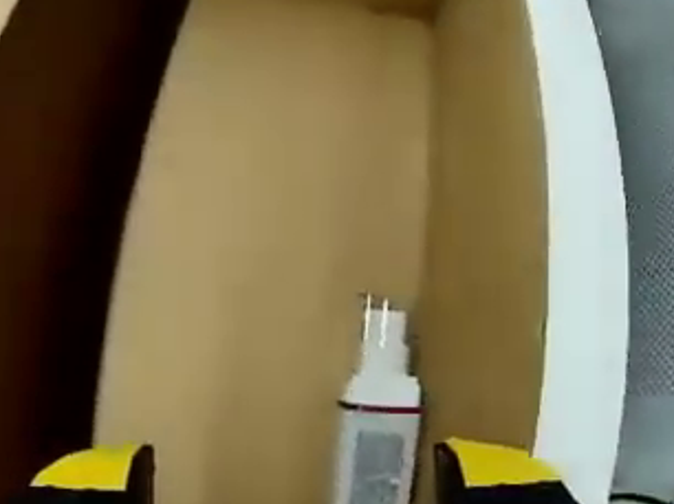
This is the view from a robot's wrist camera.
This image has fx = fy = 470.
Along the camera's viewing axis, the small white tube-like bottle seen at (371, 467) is 150 mm out.
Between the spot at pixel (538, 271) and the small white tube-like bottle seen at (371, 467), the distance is 89 mm.
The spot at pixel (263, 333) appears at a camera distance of 179 mm.
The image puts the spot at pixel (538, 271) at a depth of 110 mm.
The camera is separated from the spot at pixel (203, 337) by 173 mm.
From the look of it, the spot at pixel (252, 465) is 168 mm from the camera.
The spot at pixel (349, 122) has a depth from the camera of 202 mm.
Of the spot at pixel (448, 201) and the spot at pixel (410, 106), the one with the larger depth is the spot at pixel (410, 106).
